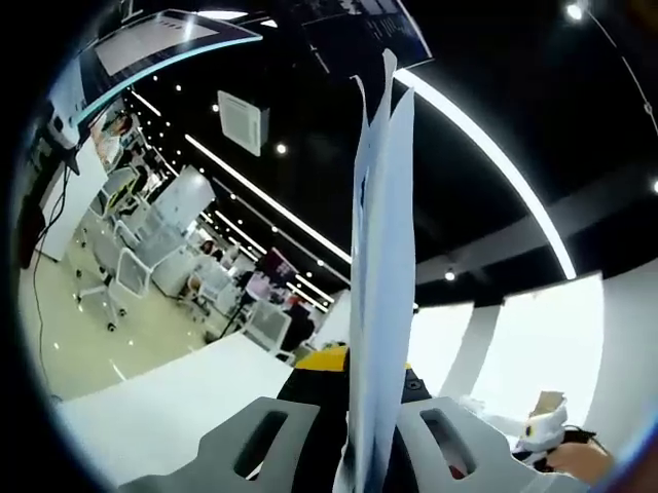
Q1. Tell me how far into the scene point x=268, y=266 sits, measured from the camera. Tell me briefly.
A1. 2.78 metres or so.

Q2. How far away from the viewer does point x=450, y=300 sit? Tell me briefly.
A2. Roughly 3.98 metres from the viewpoint.

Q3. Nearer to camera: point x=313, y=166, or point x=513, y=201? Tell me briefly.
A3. Point x=513, y=201, by the look of it.

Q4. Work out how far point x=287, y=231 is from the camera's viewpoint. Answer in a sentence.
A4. The camera is 5.49 metres from point x=287, y=231.

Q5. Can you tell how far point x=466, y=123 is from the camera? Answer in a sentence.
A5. It's roughly 1.24 metres from the lens.

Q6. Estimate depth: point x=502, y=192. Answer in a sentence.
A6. I'd say 1.86 metres.

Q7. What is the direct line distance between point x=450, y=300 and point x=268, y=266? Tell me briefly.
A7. Around 3.47 metres, point to point.

